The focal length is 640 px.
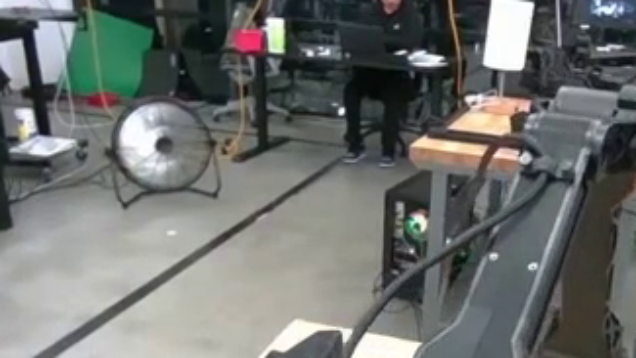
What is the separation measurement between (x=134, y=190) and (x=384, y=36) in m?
1.866

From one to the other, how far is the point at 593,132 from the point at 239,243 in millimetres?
3105

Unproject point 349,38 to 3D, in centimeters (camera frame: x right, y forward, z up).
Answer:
(22.5, 433.7, 92.3)

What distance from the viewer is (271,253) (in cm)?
329.0

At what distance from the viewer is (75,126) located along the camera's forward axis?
5.204 meters

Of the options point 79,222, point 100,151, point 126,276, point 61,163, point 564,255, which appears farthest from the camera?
point 100,151

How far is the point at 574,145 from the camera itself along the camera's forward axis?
375 mm

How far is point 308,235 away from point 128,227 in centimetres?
97.0

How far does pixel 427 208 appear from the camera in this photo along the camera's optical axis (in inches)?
99.89

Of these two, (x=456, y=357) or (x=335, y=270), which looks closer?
(x=456, y=357)

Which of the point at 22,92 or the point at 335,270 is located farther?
the point at 22,92

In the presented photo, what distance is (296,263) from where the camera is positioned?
10.337 feet

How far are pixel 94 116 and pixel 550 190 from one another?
5.428 m

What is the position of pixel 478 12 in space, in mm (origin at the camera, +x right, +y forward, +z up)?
(1130, 4454, 1166)

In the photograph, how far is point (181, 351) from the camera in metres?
2.411

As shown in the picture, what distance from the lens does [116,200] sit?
4065 mm

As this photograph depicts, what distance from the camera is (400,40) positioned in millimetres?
4256

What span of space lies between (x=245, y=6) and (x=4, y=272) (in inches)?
102.92

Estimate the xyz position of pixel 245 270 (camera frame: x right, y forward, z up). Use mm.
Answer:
(-332, 3087, -440)

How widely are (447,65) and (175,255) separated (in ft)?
6.743

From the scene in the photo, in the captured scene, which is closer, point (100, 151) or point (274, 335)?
point (274, 335)

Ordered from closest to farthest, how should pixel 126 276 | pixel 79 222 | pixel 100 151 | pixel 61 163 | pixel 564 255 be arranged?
pixel 564 255 → pixel 126 276 → pixel 79 222 → pixel 61 163 → pixel 100 151

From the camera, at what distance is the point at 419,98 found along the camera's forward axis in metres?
4.658
